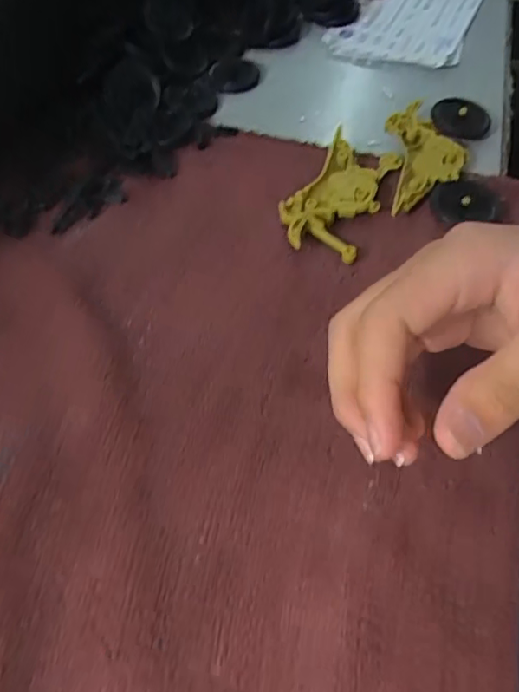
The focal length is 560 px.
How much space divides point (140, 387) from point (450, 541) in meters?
0.154

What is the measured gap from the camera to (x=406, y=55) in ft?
1.379

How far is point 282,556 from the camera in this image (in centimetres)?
22.8

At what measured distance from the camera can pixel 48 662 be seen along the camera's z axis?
21.1 centimetres

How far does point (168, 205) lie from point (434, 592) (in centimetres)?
25.8

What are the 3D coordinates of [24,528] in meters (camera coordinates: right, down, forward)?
(-0.099, 0.077, 0.235)

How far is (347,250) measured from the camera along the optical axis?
0.304 m

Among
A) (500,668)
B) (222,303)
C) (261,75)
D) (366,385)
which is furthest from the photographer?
(261,75)

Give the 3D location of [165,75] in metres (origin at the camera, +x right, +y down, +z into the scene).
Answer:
(-0.068, -0.197, 0.406)

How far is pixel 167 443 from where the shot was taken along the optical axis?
10.06 inches

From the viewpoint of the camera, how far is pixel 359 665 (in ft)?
0.674

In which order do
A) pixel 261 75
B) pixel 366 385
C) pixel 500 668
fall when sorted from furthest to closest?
pixel 261 75 → pixel 500 668 → pixel 366 385

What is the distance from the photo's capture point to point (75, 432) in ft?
0.854

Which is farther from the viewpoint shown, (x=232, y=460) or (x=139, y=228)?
(x=139, y=228)

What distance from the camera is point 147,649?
208mm

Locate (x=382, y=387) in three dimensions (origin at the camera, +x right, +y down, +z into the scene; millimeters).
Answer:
(38, 13, 174)

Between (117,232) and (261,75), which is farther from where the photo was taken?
(261,75)

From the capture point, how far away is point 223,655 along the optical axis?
210mm

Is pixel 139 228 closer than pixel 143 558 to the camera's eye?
No

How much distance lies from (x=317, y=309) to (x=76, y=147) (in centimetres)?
20.4

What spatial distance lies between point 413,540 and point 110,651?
12.4 centimetres

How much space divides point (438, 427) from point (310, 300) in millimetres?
135

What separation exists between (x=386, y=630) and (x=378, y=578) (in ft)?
0.060
